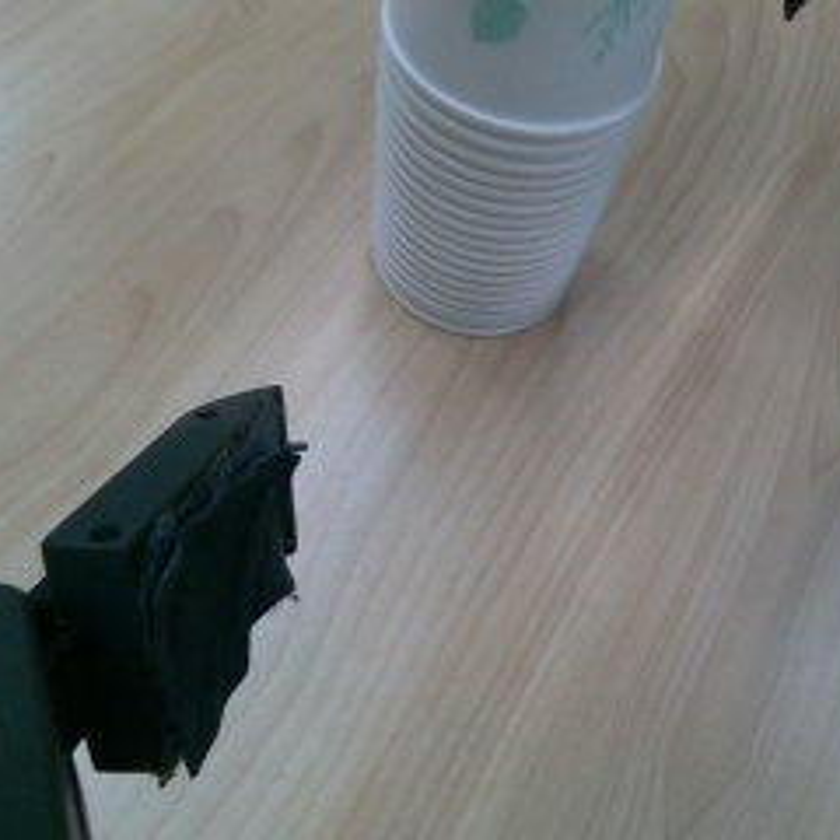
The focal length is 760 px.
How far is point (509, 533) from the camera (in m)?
0.233
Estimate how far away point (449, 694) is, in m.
0.211
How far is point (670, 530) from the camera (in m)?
0.242
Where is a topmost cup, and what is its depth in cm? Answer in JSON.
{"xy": [544, 64], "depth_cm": 16.2}
